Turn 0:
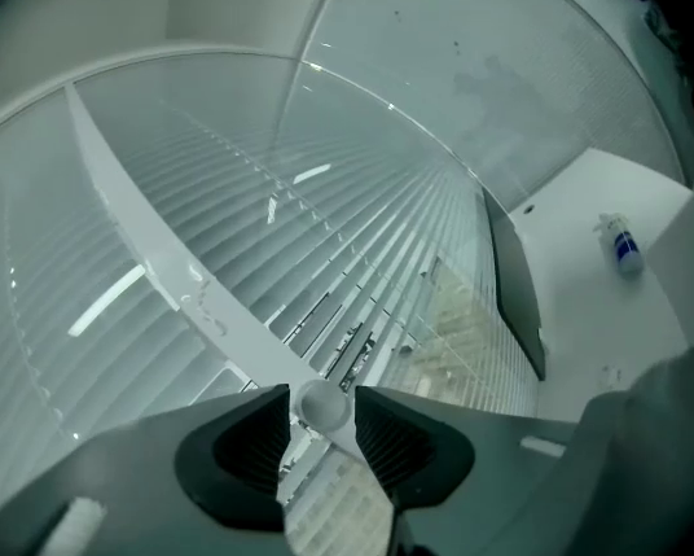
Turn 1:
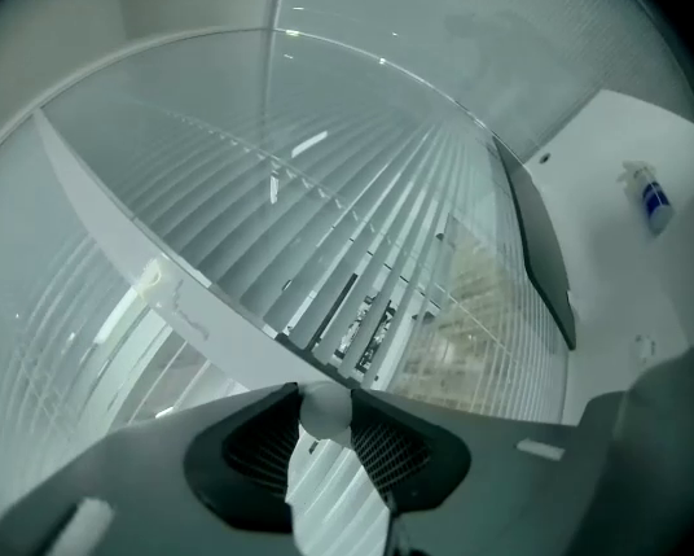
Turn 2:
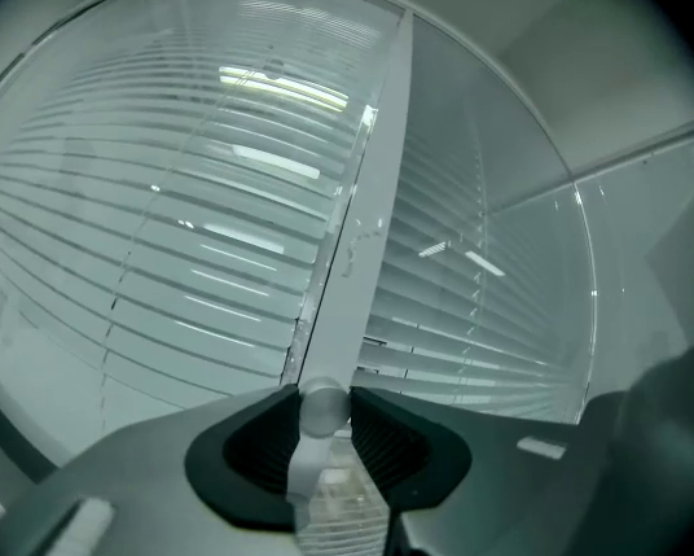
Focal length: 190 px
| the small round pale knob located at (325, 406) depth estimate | 10 centimeters |
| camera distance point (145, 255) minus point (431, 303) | -8 centimeters |
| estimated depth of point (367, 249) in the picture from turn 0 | 26 centimeters |
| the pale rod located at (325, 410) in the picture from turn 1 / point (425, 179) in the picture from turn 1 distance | 34 centimeters |
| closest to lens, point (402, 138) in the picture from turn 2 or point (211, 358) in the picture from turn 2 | point (211, 358) in the picture from turn 2 |
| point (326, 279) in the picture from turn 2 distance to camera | 12 centimeters |
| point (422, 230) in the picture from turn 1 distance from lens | 24 centimeters |
